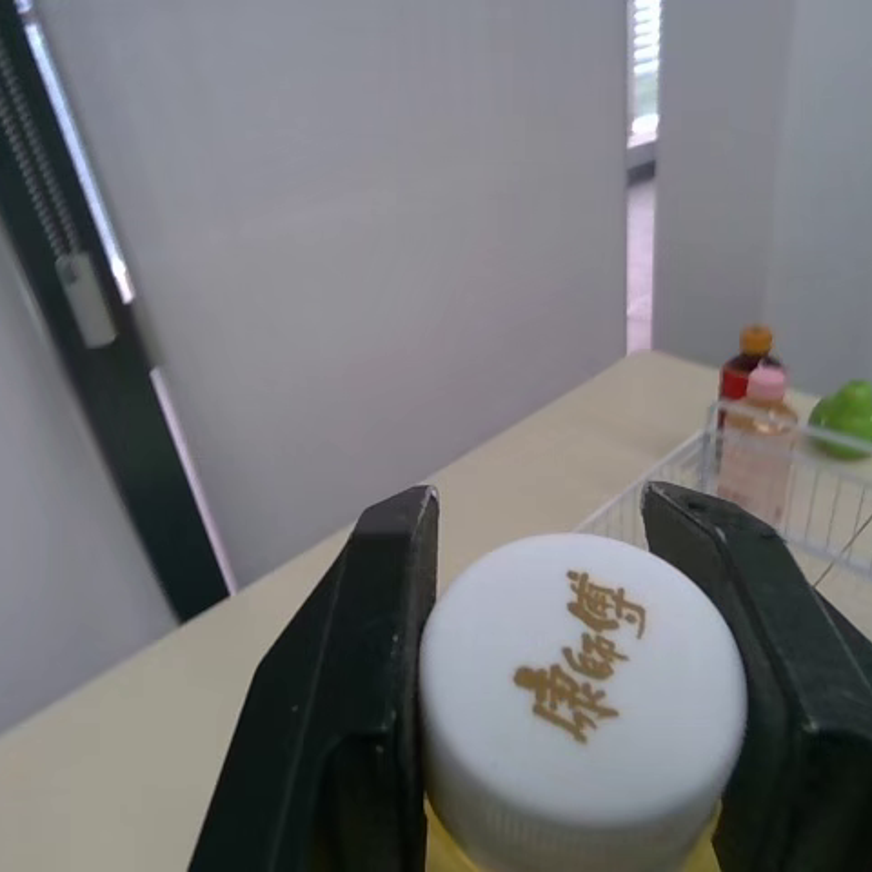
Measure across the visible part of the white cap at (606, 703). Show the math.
Actual span ~ 2.9 cm
Edge pixels: (422, 703), (745, 703)
Apparent span = 745 - 422 = 323 px
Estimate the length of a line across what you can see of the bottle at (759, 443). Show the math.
Actual span ~ 5.2 cm
Edge pixels: (724, 439), (791, 448)
Apparent span = sqrt((791 - 724)**2 + (448 - 439)**2) = 68 px
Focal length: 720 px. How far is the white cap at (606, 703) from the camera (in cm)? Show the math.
Depth = focal length * actual span / apparent span = 720 * 2.9 / 323 = 6.5 cm
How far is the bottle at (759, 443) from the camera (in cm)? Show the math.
Depth = focal length * actual span / apparent span = 720 * 5.2 / 68 = 55.1 cm
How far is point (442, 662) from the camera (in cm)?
6.7
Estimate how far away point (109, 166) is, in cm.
58.4
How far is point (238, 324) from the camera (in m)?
0.709
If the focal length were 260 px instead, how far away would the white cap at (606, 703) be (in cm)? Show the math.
Depth = focal length * actual span / apparent span = 260 * 2.9 / 323 = 2.3 cm
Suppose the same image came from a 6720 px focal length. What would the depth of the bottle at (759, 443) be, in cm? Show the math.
Depth = focal length * actual span / apparent span = 6720 * 5.2 / 68 = 513.9 cm
